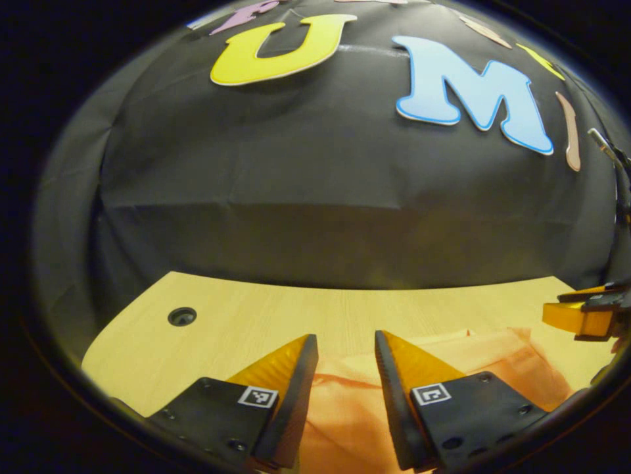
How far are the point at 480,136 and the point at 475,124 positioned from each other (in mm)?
28

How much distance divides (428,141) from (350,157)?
0.143 metres

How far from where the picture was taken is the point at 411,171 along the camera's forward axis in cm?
31.4

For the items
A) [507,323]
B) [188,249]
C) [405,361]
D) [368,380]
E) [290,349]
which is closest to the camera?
[405,361]

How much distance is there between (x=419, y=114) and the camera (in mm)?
275

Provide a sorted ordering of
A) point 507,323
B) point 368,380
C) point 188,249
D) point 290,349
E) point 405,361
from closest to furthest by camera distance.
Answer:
point 405,361 < point 290,349 < point 368,380 < point 507,323 < point 188,249

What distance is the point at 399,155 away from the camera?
31.2 centimetres

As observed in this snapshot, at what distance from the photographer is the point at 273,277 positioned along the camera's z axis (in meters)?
0.409

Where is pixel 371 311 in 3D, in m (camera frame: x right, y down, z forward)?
(0.091, 0.140, 0.320)

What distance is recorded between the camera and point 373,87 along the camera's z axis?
286mm

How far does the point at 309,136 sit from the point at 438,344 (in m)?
0.421

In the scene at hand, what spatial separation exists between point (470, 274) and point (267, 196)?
0.442 m

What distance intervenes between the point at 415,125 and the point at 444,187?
0.136 m

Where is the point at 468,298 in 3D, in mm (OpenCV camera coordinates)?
(297, 138, 315)

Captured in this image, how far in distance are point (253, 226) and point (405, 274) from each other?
1.001ft

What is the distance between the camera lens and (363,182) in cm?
33.6

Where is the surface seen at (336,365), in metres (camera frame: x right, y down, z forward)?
(0.020, 0.180, 0.214)

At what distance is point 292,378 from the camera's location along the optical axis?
0.274 feet

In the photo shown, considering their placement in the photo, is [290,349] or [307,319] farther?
[307,319]

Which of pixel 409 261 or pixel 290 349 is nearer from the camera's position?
pixel 290 349

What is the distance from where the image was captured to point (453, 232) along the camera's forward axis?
12.78 inches

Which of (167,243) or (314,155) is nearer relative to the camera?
(314,155)

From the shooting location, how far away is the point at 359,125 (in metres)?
0.314
